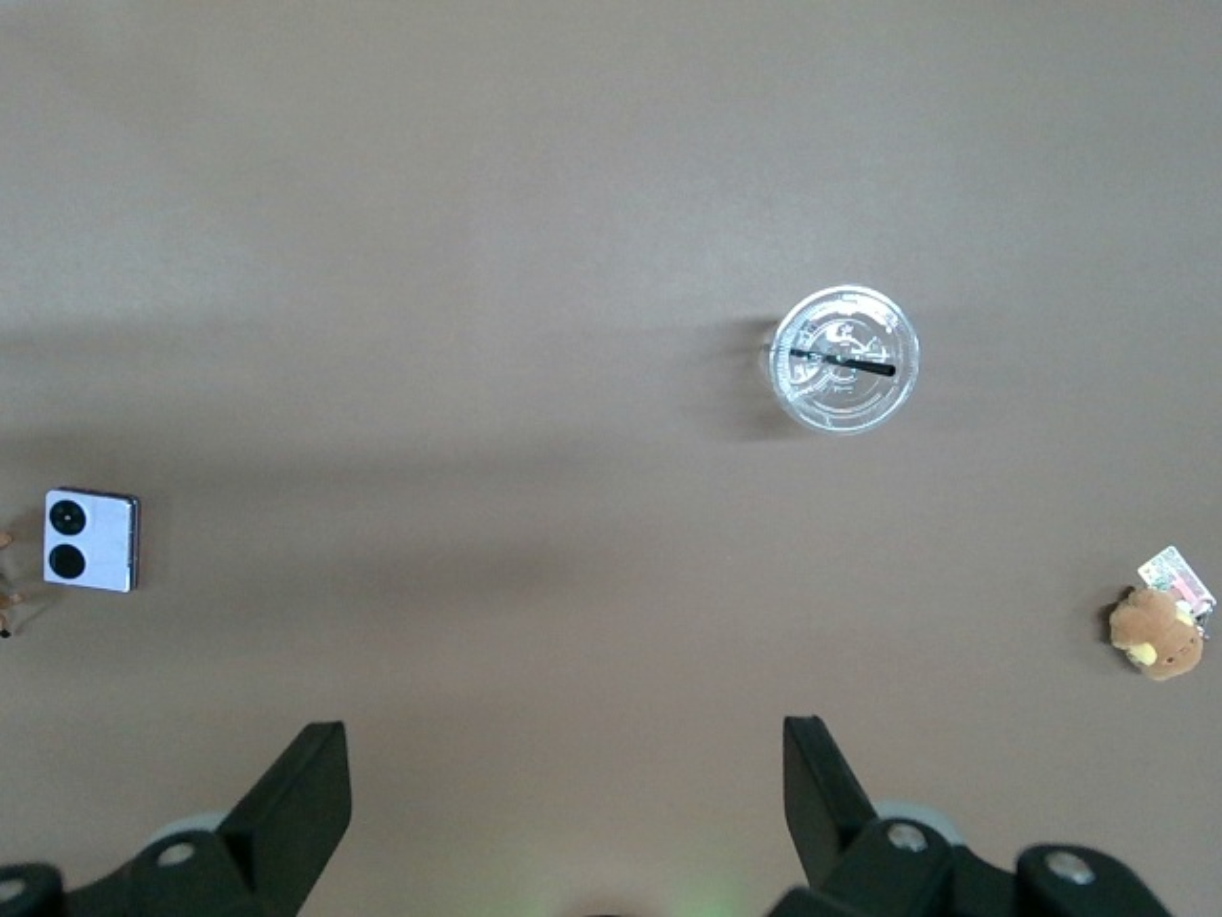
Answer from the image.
need width of the phone at (90, 541)
A) 83 millimeters
B) 136 millimeters
=> A) 83 millimeters
What distance separates the phone at (90, 541) from the camera?
A) 645 millimeters
B) 974 millimeters
=> A) 645 millimeters
